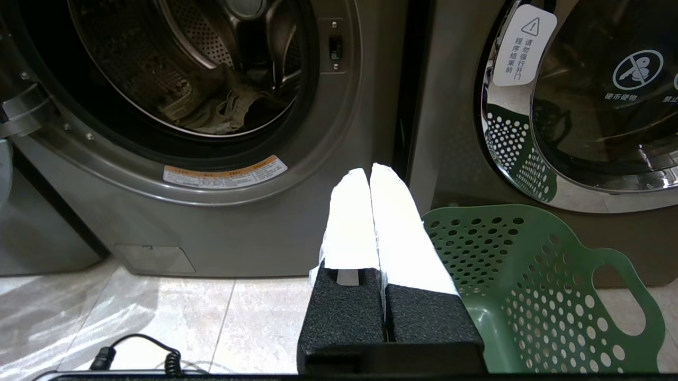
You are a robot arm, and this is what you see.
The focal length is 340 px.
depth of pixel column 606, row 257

approx. 499 millimeters

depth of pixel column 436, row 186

approx. 620 millimeters

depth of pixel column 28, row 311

approx. 825 millimeters

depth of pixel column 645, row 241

approx. 677 millimeters

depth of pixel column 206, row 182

approx. 665 millimeters

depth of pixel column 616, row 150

approx. 525 millimeters

